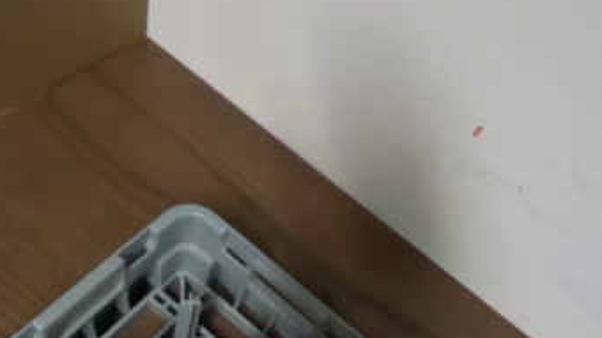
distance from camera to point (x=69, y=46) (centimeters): 56.9
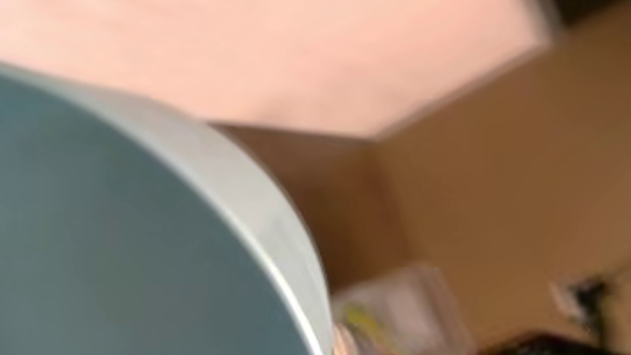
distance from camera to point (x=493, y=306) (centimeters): 100.3
